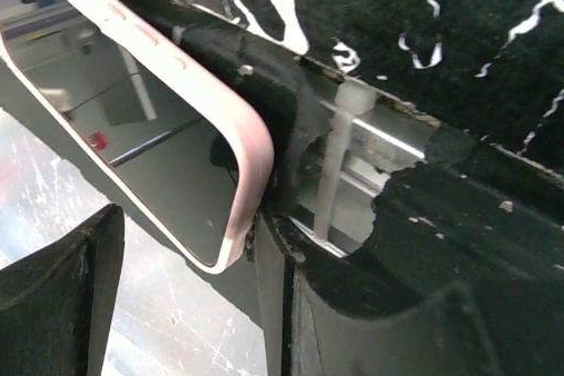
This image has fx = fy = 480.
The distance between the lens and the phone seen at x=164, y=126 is 15.0 cm.
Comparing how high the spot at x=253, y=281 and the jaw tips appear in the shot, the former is lower.
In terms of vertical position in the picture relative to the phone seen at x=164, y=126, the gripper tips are further down.
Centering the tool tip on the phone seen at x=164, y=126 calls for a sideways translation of 0.7 cm left.
